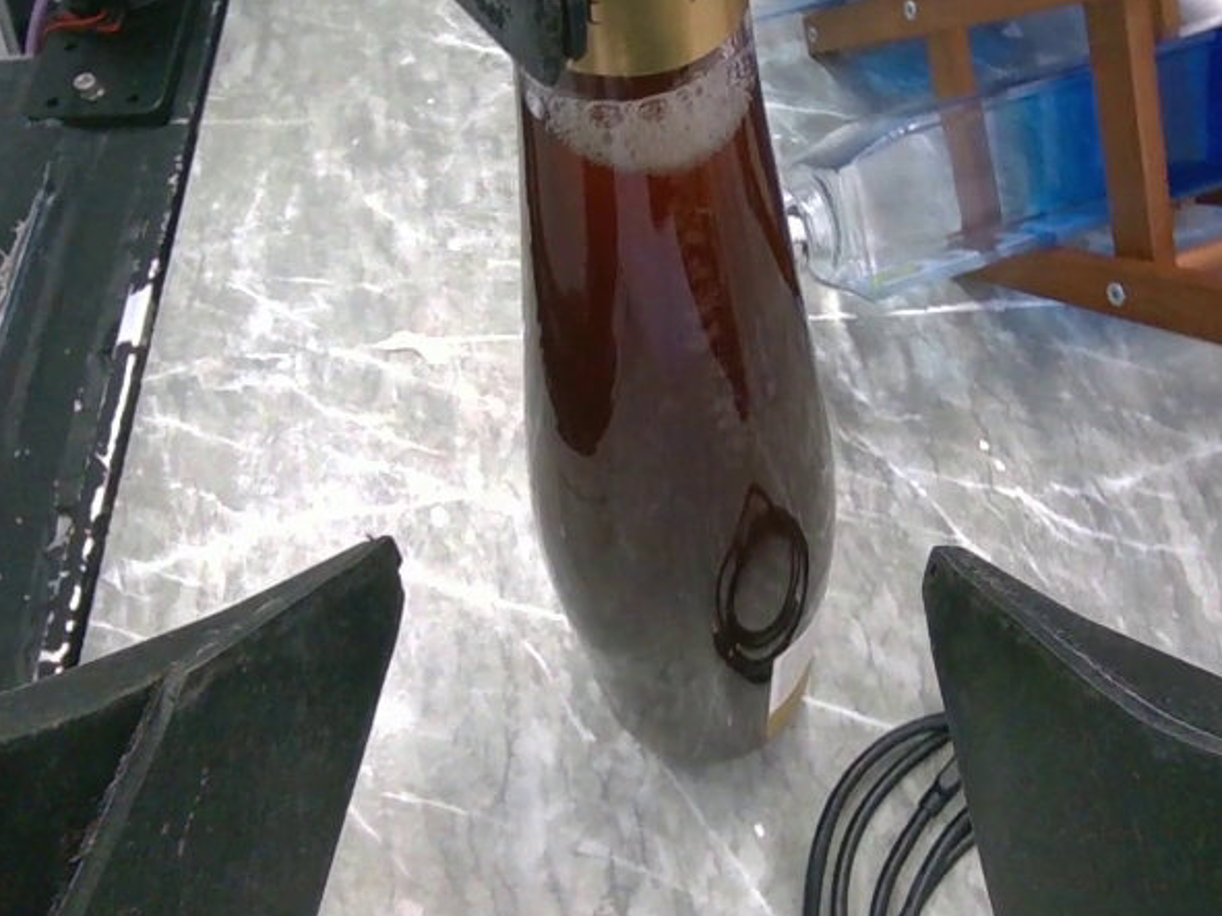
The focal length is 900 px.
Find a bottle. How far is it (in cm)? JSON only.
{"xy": [673, 389], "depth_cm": 14.5}
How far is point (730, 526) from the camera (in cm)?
17.6
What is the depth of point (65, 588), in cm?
34.8
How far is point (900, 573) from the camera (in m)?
0.353
